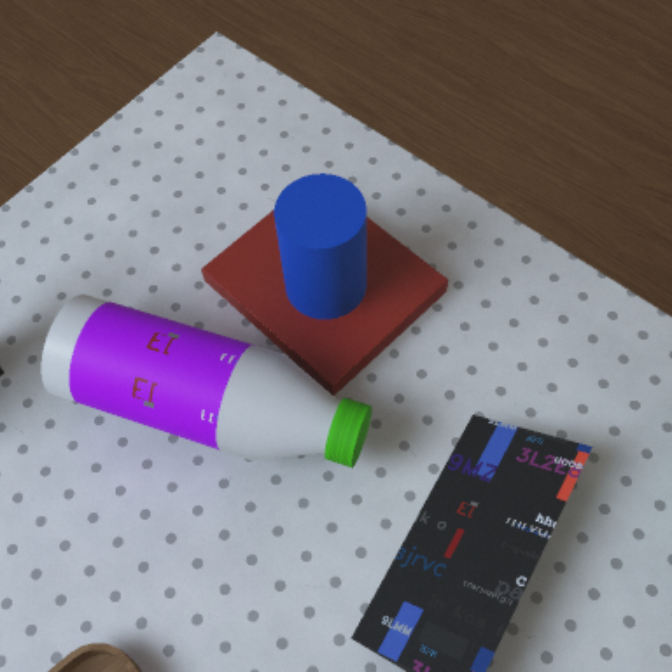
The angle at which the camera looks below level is 62°.
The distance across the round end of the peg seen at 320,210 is 1.7 inches.
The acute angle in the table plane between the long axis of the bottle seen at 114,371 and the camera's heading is 67°.
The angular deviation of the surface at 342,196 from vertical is 90°.
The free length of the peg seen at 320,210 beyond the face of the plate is 2.6 inches.
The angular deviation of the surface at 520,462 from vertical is 65°.
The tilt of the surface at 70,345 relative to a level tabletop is 22°.
